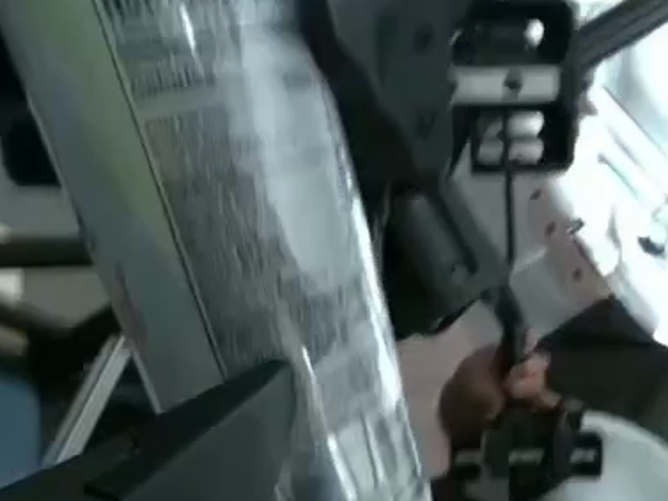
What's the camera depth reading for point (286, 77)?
10.5 centimeters
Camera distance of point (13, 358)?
58.3 centimeters
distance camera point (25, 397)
59.1 centimeters
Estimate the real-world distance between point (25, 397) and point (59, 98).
57.2 centimeters
